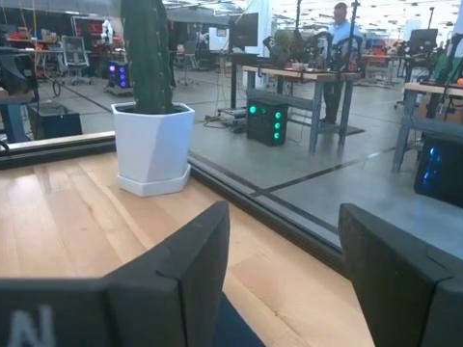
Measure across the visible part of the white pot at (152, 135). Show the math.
Physical span ≈ 11.6 cm
Edge pixels: (117, 149), (188, 149)
Span in pixels = 188 - 117 = 71 px
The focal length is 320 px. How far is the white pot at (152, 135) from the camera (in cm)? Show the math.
Distance = focal length · physical span / span in pixels = 320 · 11.6 / 71 = 52.3 cm
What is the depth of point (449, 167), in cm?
227.5
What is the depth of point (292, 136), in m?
3.732
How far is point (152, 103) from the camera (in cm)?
51.7
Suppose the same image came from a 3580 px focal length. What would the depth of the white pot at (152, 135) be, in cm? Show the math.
Distance = focal length · physical span / span in pixels = 3580 · 11.6 / 71 = 584.9 cm
